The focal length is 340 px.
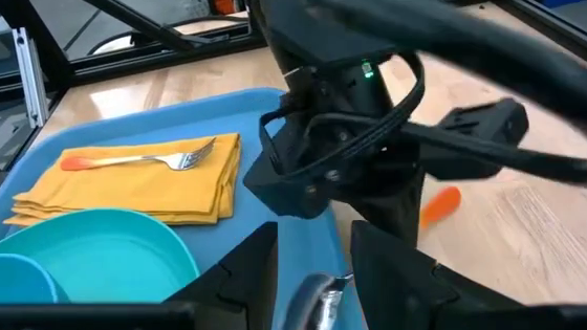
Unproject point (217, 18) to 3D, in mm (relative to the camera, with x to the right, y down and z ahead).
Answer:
(-152, -292, 677)

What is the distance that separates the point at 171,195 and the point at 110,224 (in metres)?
0.060

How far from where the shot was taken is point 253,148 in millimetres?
376

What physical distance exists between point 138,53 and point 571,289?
64.3 cm

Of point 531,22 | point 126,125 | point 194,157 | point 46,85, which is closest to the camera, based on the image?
point 194,157

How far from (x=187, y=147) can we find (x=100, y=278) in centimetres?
16.1

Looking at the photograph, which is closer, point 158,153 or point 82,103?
point 158,153

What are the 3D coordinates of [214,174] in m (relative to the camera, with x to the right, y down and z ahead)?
(-0.080, 0.010, 0.338)

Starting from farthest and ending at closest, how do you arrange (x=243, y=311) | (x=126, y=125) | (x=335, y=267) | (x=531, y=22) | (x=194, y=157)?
(x=531, y=22) > (x=126, y=125) > (x=194, y=157) > (x=335, y=267) > (x=243, y=311)

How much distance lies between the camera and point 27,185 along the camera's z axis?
0.367 metres

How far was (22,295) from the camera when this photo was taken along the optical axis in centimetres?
21.7

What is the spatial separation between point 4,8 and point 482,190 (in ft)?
2.136

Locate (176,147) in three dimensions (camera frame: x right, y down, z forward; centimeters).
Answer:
(-13.3, -2.0, 38.0)

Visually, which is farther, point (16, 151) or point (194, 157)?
point (16, 151)

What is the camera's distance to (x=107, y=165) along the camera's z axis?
372 millimetres

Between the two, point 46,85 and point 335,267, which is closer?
point 335,267

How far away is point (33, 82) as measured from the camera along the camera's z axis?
0.495 meters

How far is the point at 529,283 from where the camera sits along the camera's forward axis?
233 millimetres

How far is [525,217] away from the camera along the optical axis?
27.0cm

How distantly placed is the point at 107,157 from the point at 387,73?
360mm

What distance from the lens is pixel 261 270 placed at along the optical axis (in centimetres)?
7.0

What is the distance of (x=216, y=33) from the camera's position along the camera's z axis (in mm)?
589

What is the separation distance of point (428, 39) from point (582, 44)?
48.1 centimetres
